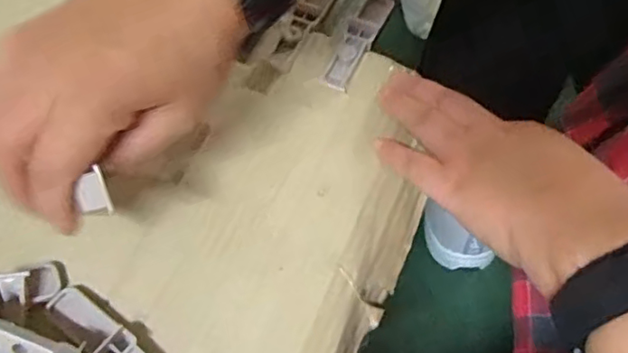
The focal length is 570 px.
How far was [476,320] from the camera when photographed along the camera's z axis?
611 millimetres

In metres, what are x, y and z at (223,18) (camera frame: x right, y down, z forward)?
(-0.038, -0.066, 0.243)

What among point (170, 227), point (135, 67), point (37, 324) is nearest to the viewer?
point (135, 67)

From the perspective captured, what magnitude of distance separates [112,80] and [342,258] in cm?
15.8

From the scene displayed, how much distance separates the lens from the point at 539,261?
0.836 ft

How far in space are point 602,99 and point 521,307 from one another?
154 mm

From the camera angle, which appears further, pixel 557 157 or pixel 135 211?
pixel 135 211

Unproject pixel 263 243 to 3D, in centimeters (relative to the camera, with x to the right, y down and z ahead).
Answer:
(-2.9, 3.8, 31.9)

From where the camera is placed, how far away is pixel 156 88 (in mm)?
232

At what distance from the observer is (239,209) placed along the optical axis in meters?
0.327

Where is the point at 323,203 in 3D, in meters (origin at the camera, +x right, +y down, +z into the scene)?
(0.005, 0.016, 0.332)

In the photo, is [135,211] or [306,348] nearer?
[306,348]

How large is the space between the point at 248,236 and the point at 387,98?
0.403ft

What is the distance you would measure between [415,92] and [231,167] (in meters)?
0.121

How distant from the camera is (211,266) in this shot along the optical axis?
0.309 metres

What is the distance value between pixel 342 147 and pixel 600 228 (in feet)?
0.514

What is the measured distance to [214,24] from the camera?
242 mm

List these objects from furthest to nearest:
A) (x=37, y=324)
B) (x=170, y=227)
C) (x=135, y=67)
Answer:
(x=170, y=227), (x=37, y=324), (x=135, y=67)

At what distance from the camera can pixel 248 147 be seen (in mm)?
348

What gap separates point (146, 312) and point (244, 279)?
2.17 inches

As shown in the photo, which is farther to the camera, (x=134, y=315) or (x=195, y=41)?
(x=134, y=315)

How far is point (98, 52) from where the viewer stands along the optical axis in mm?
225

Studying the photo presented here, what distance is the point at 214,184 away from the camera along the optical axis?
333mm
